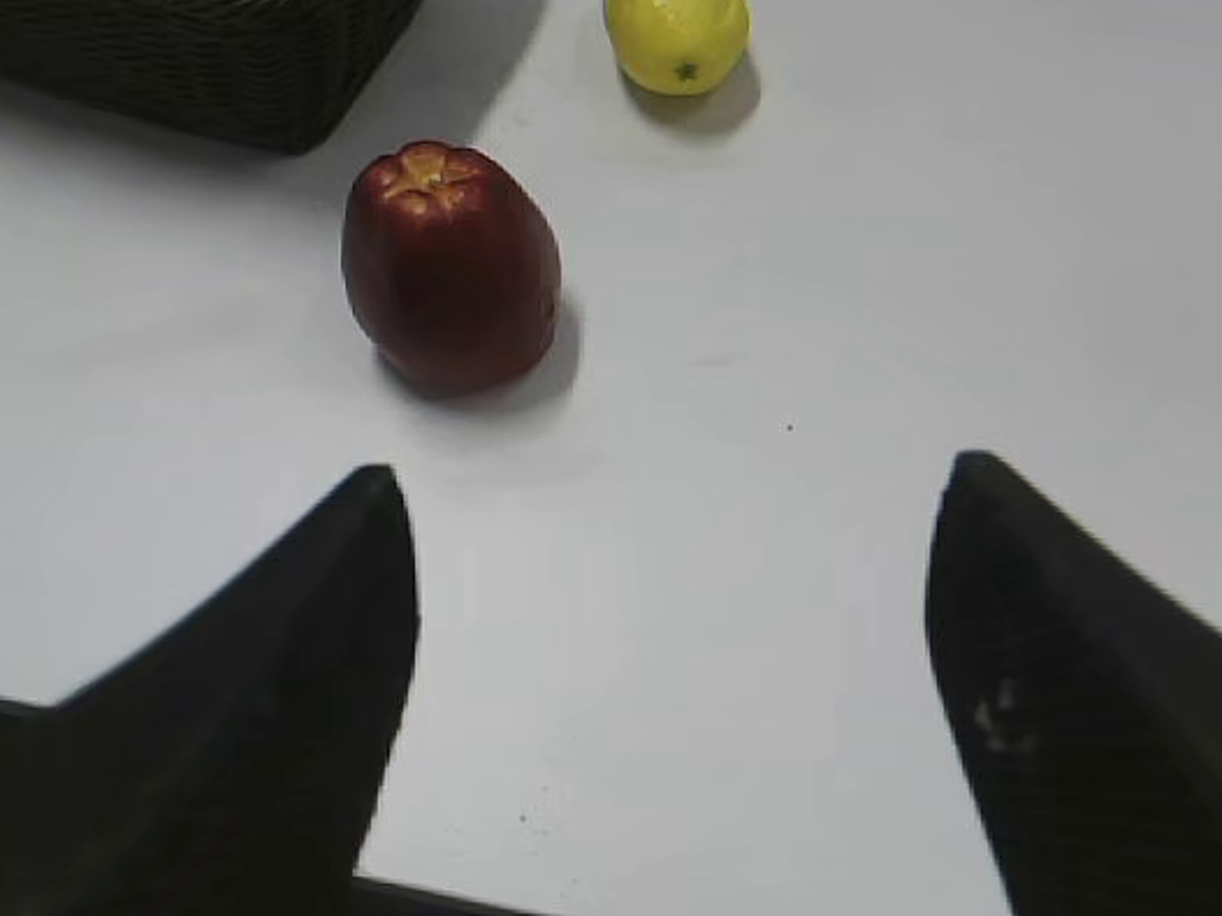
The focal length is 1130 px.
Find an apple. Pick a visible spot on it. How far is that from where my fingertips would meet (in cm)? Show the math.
Where the fingertips would meet: pixel (680, 556), depth ≈ 12.1 cm
Apple: pixel (451, 267), depth ≈ 36.7 cm
Forward = object depth − fingertip depth = 36.7 − 12.1 = 24.6 cm
Right of the fingertips ≈ -7.6 cm
Down from the fingertips ≈ -4.1 cm
Straight-line distance = √(forward² + right² + down²) = √(24.6² + (-7.6)² + (-4.1)²) = 26.1 cm
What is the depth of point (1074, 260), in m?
0.448
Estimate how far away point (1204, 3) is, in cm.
55.2
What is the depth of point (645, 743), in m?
0.340
